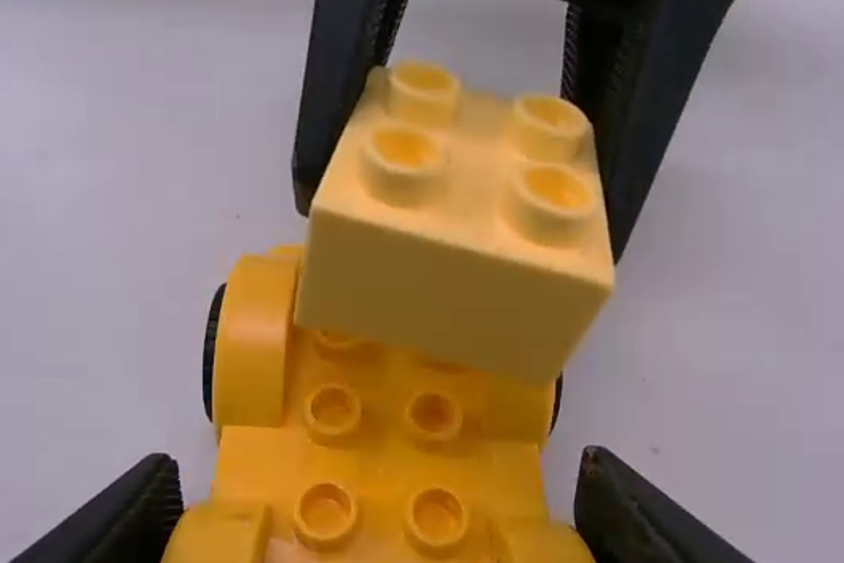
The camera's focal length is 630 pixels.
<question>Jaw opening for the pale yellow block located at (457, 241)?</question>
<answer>about 1.3 inches</answer>
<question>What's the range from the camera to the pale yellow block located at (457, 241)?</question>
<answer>about 2.6 inches</answer>
